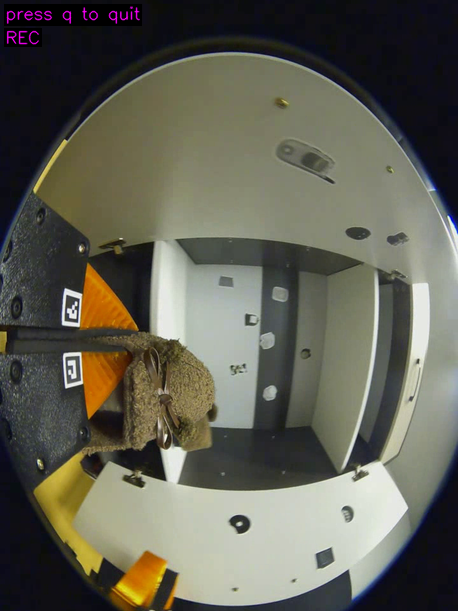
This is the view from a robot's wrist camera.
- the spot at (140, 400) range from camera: 10.6 cm
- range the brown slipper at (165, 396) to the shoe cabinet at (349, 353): 46.1 cm
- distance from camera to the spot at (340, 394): 39.9 cm
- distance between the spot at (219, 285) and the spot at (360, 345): 42.5 cm
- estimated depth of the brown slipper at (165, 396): 12.6 cm
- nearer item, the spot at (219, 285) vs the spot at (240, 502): The spot at (240, 502)
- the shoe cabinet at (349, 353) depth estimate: 39.2 cm
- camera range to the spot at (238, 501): 23.2 cm
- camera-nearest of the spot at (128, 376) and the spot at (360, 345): The spot at (128, 376)
